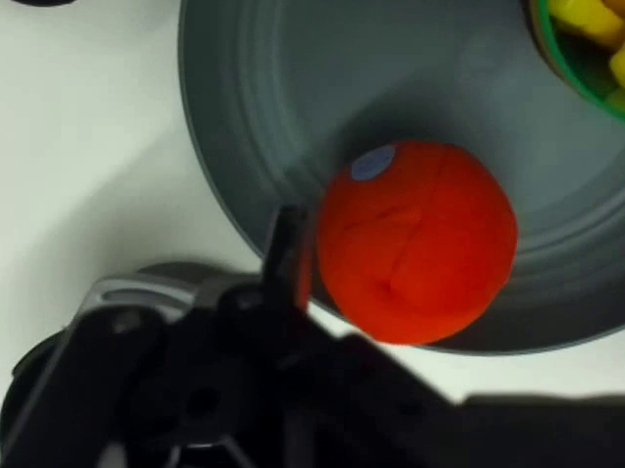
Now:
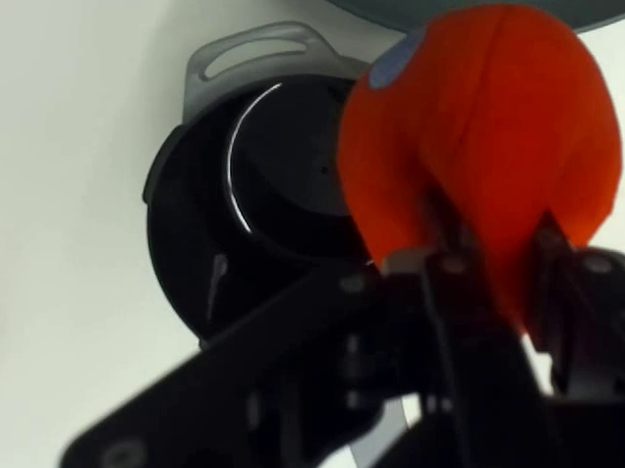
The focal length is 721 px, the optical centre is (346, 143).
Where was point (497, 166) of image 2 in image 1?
moved
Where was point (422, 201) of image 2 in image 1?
moved
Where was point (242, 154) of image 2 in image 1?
hidden
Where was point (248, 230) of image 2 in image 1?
hidden
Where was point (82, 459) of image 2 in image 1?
on the gripper
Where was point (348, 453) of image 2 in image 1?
moved
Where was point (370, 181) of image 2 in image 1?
moved
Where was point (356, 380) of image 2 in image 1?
on the gripper
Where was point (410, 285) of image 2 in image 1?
on the gripper
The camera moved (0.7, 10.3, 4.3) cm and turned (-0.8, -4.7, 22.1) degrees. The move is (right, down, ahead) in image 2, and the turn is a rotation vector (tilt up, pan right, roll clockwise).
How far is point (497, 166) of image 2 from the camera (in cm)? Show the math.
Same point in image 1: it moved, so can't triangulate
Depth by eye ≈ 15.0 cm
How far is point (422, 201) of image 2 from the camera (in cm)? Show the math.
Same point in image 1: it moved, so can't triangulate
Depth by eye ≈ 16.0 cm
